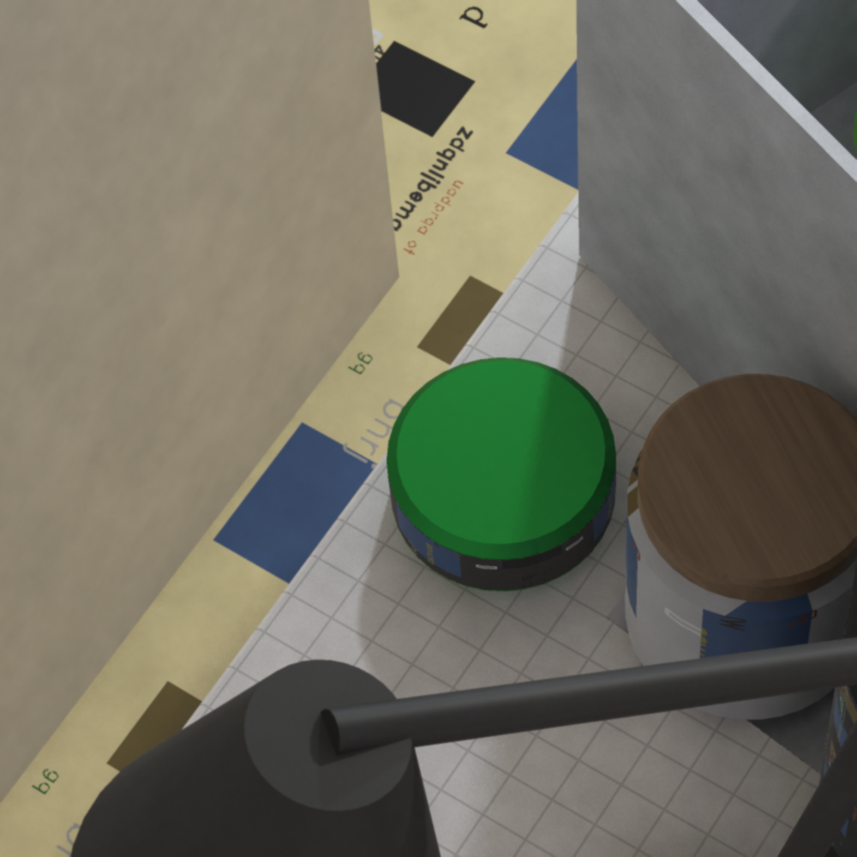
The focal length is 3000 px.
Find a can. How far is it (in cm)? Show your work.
Location: (502, 474)
Edge pixels: (501, 357), (501, 590)
Size in the image = 590 - 357 = 233 px
Real size: about 8.8 cm
Distance = focal length * real size / size in the image = 3000 * 8.8 / 233 = 113.3 cm
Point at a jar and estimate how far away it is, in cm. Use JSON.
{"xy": [743, 527], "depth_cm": 100.1}
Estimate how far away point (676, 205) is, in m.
1.069
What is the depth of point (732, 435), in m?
1.018
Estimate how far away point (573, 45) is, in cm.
202.1
